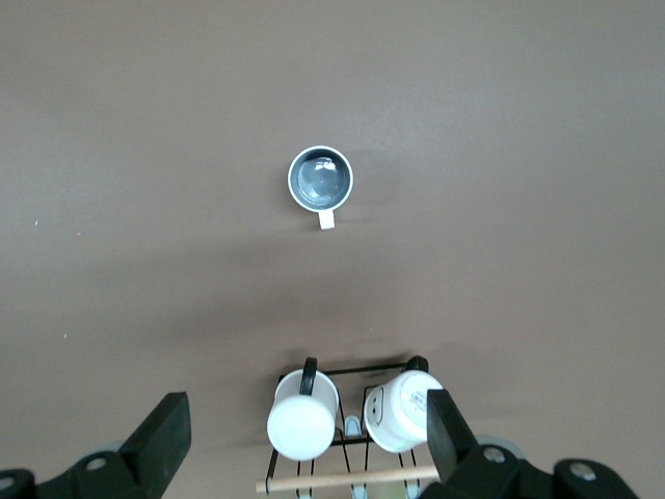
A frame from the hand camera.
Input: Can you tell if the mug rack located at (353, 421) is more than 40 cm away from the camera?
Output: Yes
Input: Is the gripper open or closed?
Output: The gripper is open.
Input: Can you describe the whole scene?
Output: A white cup with a grey-blue inside stands upright on a plain grey-brown surface. Nearer the camera, two more white cups with black handles rest on a black wire rack that has a light wooden bar. Black gripper fingers reach in from the lower left and lower right.
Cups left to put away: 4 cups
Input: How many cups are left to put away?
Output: There are 4 cups left to put away.
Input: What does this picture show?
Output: It shows a gripper's view of a white cup on a plain surface, with two other white cups on a black wire rack near the bottom.
